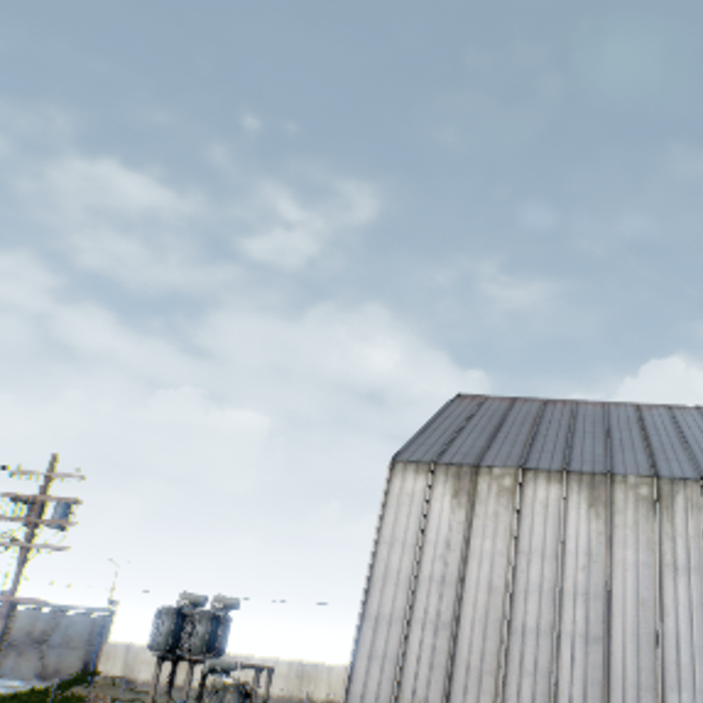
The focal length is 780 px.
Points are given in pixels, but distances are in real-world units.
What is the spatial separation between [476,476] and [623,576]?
5.57 meters

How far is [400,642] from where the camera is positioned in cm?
2328

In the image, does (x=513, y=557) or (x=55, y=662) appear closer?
(x=513, y=557)

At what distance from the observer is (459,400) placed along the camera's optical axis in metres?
37.2

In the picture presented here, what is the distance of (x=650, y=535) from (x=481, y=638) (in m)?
5.92

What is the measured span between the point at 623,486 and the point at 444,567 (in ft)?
20.2

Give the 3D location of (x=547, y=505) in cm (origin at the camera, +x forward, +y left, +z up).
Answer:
(2436, -639, -494)

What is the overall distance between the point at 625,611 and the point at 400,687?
22.1 feet

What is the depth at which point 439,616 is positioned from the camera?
23.4m

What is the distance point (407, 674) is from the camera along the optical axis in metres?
22.7

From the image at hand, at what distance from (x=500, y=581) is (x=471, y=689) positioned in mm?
3070

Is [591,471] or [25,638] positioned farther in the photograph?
[25,638]

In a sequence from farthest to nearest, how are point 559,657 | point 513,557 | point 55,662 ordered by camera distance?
point 55,662, point 513,557, point 559,657

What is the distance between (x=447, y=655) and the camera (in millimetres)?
22728

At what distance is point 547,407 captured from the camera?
1386 inches

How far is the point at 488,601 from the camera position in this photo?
915 inches

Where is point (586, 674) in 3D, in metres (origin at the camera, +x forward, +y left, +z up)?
(21.43, -6.70, -9.02)

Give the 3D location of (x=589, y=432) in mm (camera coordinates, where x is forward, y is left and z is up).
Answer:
(30211, -9659, -3297)

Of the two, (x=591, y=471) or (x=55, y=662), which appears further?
(x=55, y=662)

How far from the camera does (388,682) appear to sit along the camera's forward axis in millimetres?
22773

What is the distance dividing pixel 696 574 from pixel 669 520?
176 centimetres

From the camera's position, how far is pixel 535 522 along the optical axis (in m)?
24.2

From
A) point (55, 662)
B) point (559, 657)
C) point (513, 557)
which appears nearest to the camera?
point (559, 657)
